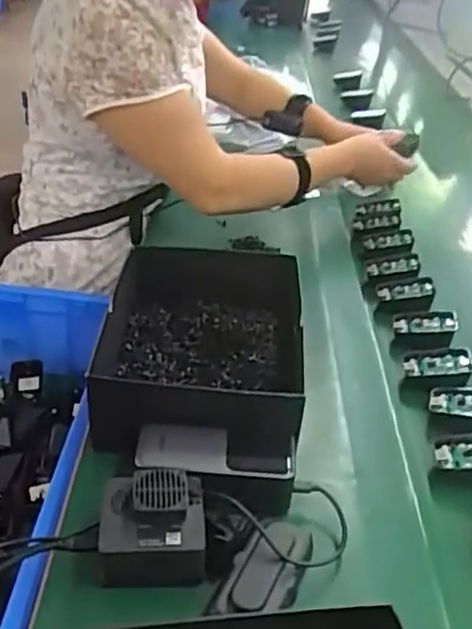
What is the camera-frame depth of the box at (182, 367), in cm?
67.6
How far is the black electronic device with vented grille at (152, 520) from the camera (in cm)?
51.2
